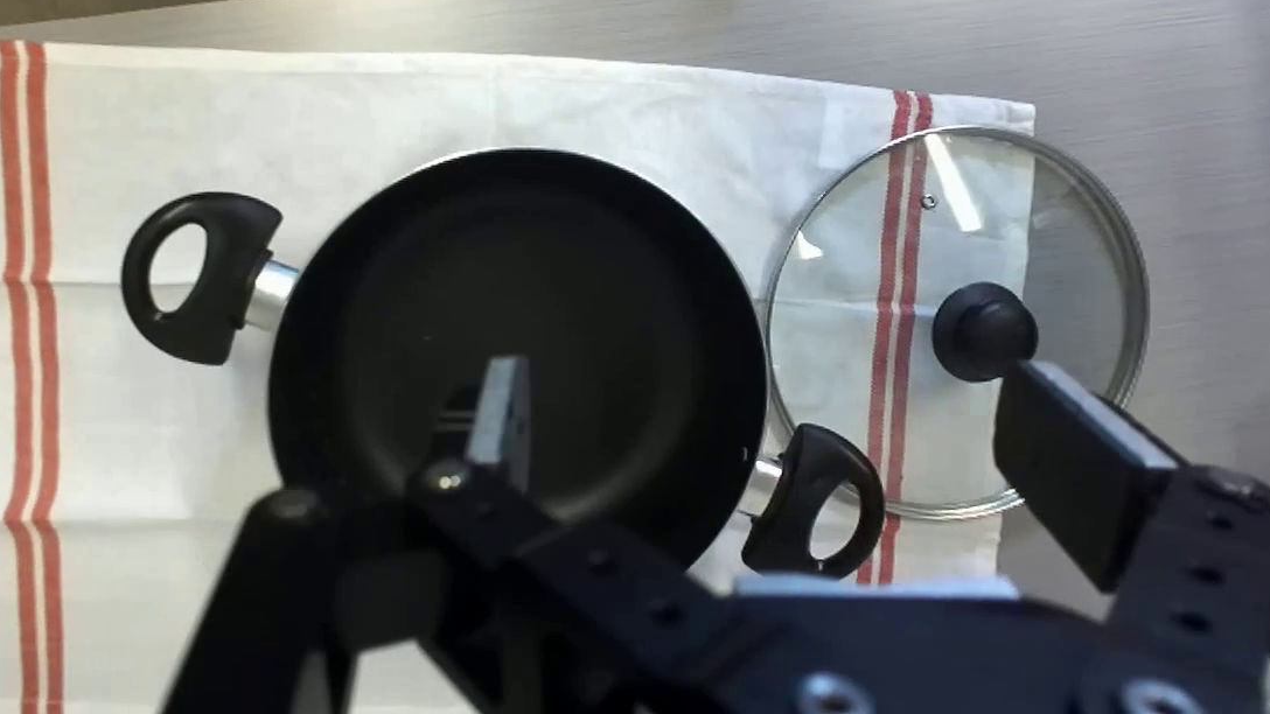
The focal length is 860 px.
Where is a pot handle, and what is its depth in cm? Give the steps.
Pixel: (194, 330)
Opposite edges: (160, 347), (223, 192)
Size in the image = sqrt((223 - 160)**2 + (347 - 192)**2) = 167 px
True size ~ 8.0 cm
Distance from the camera = focal length * true size / size in the image = 860 * 8.0 / 167 = 41.2 cm
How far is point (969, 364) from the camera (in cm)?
52.1
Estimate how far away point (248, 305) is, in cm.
41.9
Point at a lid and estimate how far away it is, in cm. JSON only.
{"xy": [962, 268], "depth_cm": 53.9}
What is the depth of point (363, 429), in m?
0.506
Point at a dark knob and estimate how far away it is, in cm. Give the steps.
Pixel: (983, 319)
Opposite edges: (939, 358), (1024, 305)
Size in the image = sqrt((1024 - 939)**2 + (358 - 305)**2) = 100 px
True size ~ 5.8 cm
Distance from the camera = focal length * true size / size in the image = 860 * 5.8 / 100 = 49.9 cm
